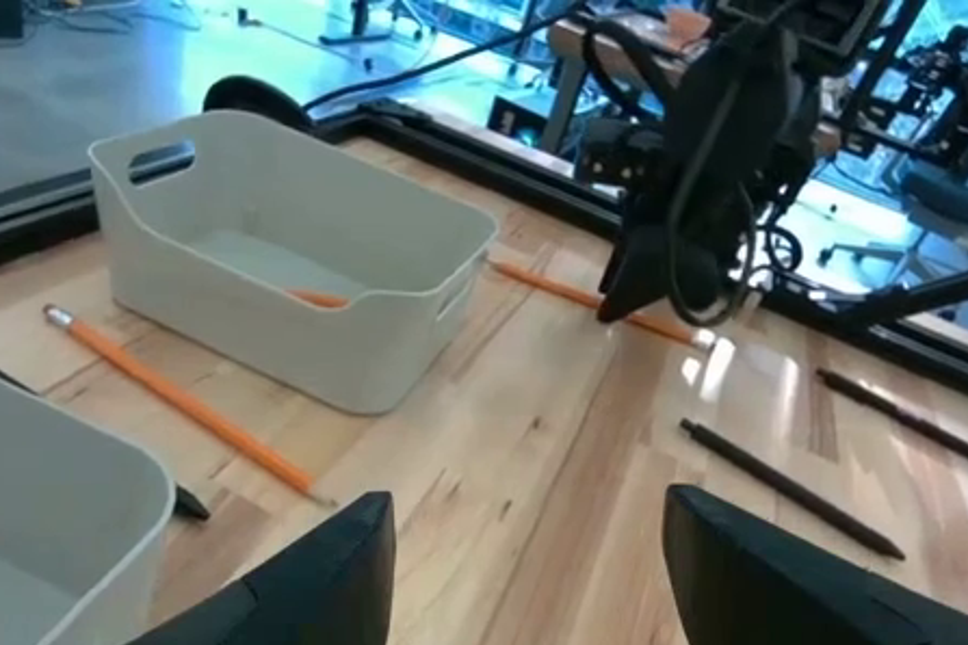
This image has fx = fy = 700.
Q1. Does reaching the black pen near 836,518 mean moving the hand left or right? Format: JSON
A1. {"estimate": "right"}

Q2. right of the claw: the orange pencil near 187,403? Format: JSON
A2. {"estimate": false}

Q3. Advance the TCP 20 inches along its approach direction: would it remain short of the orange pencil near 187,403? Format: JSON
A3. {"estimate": false}

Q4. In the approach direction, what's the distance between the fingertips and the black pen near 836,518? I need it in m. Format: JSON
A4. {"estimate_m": 0.263}

